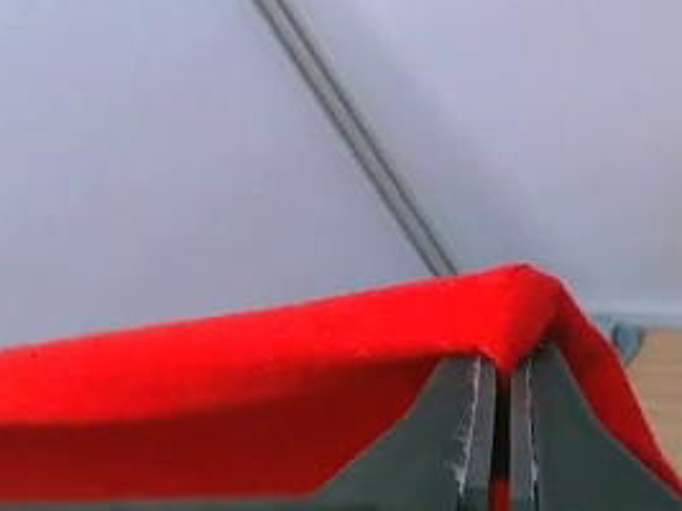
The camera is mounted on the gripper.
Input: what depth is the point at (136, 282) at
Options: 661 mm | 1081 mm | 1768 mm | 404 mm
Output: 1081 mm
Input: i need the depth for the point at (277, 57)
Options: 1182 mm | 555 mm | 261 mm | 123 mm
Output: 1182 mm
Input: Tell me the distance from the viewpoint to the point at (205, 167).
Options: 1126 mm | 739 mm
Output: 1126 mm
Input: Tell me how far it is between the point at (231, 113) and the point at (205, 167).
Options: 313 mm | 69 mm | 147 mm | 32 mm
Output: 69 mm
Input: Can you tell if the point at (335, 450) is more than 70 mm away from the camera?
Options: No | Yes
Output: Yes
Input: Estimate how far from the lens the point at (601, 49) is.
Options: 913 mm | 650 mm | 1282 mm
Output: 913 mm
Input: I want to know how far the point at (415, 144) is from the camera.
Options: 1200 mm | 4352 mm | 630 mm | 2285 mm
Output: 1200 mm
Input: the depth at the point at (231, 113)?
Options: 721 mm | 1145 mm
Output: 1145 mm
